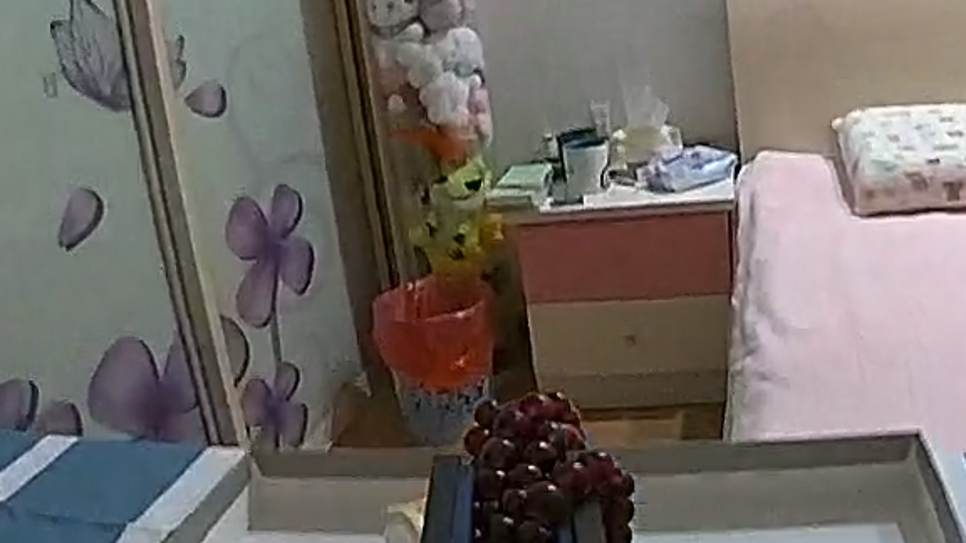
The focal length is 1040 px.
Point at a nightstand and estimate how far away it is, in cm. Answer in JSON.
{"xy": [629, 277], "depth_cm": 208.5}
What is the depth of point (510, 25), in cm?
236.1
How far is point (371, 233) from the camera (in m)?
2.50
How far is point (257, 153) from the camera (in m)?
1.98
